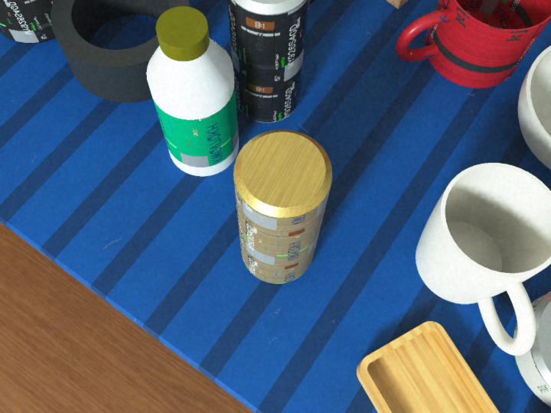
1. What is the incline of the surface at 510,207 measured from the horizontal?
About 87 deg
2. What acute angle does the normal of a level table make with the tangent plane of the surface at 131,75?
About 0 deg
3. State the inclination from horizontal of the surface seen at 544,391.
About 90 deg
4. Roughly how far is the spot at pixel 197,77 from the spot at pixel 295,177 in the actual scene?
About 98 millimeters
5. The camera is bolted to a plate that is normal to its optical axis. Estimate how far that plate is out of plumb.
About 67 deg
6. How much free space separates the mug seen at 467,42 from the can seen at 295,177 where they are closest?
About 154 millimeters
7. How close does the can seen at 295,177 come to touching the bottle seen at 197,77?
About 52 millimeters
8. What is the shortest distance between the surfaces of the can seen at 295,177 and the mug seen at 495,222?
About 71 millimeters
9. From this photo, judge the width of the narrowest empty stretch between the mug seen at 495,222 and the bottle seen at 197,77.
About 150 millimeters
